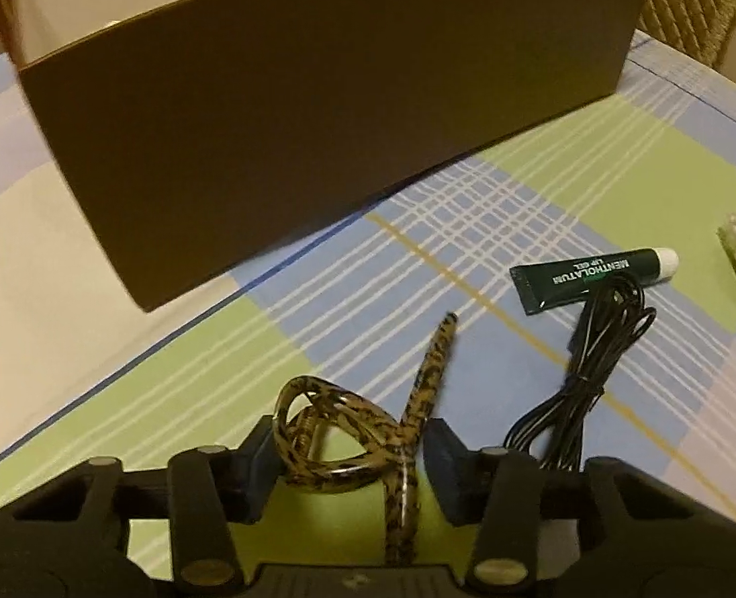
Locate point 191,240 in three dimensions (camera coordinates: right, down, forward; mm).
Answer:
(-70, -23, 188)

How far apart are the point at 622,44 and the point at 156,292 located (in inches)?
12.27

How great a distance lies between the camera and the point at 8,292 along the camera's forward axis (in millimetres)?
206

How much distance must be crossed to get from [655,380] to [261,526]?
0.161m

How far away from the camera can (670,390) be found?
177 mm

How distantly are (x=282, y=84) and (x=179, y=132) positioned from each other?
0.128ft

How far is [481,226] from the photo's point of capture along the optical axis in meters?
0.231

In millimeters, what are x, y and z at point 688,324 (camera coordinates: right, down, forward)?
(147, 11, 196)

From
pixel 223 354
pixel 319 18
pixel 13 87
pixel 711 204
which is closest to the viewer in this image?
pixel 319 18

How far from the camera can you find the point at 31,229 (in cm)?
23.1

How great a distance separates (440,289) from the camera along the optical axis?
0.688ft

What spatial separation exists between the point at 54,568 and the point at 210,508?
0.101ft

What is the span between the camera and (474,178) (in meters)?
0.251

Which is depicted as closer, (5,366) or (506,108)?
(5,366)

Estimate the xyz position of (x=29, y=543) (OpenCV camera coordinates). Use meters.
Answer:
(-0.050, 0.036, 0.056)

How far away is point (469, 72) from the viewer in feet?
0.691

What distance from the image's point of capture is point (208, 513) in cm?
7.6

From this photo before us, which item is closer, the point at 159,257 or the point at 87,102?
the point at 87,102

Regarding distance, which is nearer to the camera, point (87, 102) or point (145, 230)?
point (87, 102)

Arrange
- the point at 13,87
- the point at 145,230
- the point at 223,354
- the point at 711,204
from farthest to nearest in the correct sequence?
the point at 13,87, the point at 711,204, the point at 223,354, the point at 145,230

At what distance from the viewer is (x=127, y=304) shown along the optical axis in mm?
204

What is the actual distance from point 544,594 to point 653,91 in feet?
1.266

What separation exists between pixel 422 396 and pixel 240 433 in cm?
6.6
